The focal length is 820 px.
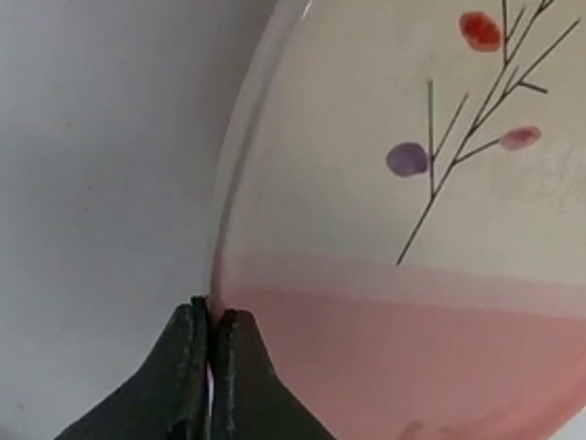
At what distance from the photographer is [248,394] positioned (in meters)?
0.100

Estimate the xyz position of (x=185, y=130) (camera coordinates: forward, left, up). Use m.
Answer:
(0.210, 0.028, 0.023)

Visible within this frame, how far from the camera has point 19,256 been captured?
21.8cm

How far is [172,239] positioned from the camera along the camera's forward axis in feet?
0.748

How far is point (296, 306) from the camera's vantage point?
0.559 ft

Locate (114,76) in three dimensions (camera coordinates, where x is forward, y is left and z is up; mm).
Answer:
(197, 43, 35)

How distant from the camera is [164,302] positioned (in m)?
0.240

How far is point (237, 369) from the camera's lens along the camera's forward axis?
10.9 centimetres

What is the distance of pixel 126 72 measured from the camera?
197 mm

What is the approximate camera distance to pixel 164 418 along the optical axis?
0.092 m

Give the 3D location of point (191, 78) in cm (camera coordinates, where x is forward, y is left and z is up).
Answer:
(20.3, 2.5, 3.5)

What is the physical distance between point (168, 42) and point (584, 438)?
24.3cm

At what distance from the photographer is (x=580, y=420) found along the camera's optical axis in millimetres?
329
